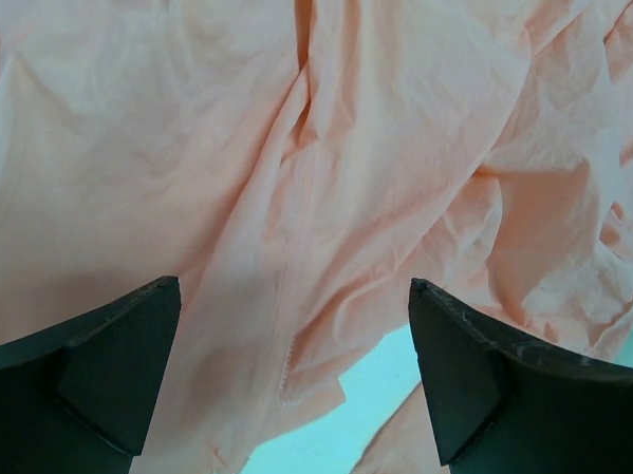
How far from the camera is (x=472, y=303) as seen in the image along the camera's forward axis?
367 mm

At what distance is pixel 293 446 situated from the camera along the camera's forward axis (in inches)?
12.28

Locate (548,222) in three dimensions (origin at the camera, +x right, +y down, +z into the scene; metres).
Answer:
(0.194, -0.012, 0.348)

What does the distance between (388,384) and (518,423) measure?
0.289 m

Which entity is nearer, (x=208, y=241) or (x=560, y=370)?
(x=560, y=370)

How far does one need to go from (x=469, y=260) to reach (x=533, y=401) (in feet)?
0.983

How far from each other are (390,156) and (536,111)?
152mm

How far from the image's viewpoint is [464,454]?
0.314 ft

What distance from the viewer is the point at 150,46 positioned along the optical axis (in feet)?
0.711

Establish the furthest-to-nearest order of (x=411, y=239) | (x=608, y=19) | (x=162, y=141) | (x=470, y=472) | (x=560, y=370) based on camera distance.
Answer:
(x=608, y=19)
(x=411, y=239)
(x=162, y=141)
(x=470, y=472)
(x=560, y=370)

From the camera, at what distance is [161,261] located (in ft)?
0.785

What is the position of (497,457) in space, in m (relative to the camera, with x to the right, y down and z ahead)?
(0.035, 0.043, 0.080)

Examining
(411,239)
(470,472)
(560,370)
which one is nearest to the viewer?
(560,370)

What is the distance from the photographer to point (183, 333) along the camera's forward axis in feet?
0.773

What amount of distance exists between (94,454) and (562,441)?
9.3 cm

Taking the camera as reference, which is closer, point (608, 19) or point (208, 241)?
point (208, 241)

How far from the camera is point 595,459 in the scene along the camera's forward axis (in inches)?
2.26

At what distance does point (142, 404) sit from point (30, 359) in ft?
0.166

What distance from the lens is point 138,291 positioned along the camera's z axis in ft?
0.406

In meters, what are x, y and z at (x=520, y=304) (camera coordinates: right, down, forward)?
(0.180, 0.060, 0.367)

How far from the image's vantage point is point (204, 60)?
0.230 metres

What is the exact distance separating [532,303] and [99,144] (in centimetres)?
35.6
